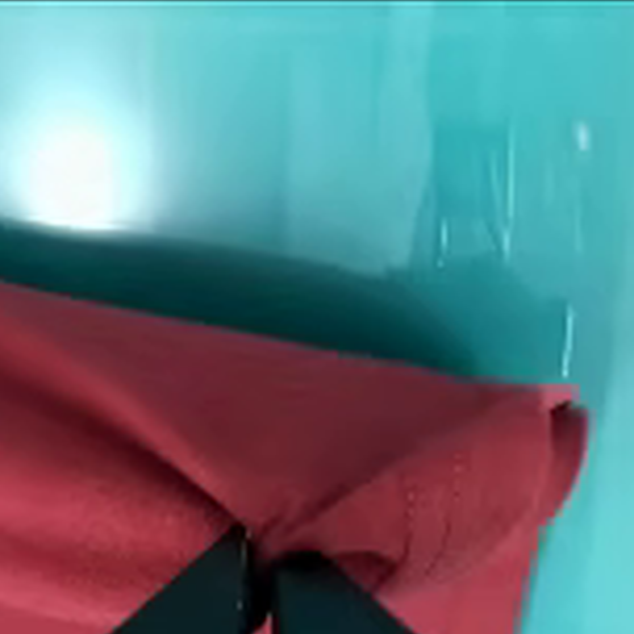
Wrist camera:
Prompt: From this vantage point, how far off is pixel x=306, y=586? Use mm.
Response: around 135 mm

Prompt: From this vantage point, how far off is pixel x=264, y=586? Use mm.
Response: around 148 mm

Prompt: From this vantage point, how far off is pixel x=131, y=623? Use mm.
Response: around 120 mm

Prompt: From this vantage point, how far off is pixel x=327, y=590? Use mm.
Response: around 133 mm

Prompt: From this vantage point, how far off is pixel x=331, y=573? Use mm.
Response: around 140 mm

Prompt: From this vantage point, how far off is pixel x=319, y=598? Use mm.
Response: around 131 mm

